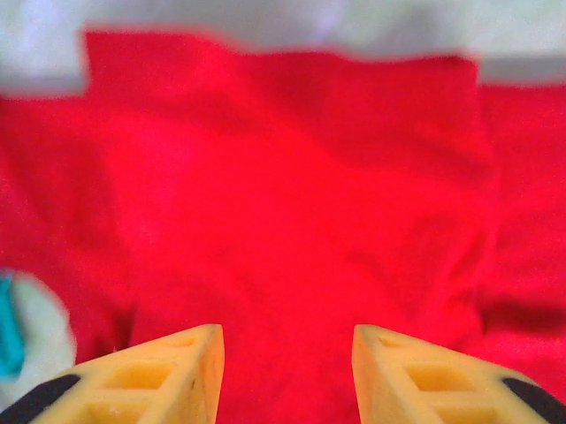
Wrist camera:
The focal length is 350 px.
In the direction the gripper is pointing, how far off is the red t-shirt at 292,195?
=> About 6.9 cm along the axis.
